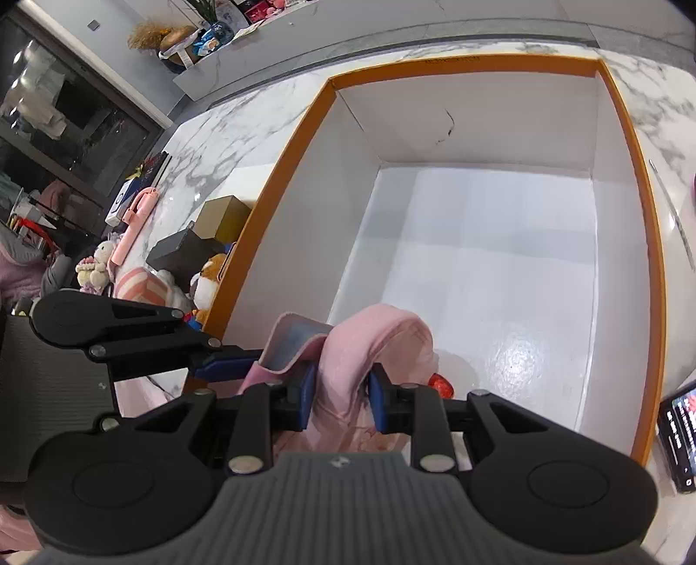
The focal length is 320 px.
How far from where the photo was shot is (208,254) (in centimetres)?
33.9

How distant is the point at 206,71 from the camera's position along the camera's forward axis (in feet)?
6.297

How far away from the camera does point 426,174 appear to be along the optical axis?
0.951 ft

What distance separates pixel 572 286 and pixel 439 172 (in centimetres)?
15.9

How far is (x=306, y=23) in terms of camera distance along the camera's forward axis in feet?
4.516

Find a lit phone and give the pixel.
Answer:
(679, 435)

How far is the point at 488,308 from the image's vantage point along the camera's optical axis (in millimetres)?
222

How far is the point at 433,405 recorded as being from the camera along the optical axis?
0.266ft

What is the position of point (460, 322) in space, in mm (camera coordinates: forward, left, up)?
(229, -84, -22)

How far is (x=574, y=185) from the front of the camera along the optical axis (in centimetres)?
21.7

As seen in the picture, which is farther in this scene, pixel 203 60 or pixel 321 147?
pixel 203 60

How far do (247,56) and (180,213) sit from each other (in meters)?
1.950

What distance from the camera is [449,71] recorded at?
0.189m

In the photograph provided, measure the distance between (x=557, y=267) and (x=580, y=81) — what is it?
14.2 centimetres

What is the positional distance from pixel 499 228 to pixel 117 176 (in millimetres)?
3101

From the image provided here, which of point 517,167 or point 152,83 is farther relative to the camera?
point 152,83

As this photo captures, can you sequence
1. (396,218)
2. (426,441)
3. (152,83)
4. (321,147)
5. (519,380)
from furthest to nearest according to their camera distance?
1. (152,83)
2. (396,218)
3. (321,147)
4. (519,380)
5. (426,441)

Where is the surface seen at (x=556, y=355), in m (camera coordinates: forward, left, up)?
(0.187, -0.144, -0.043)
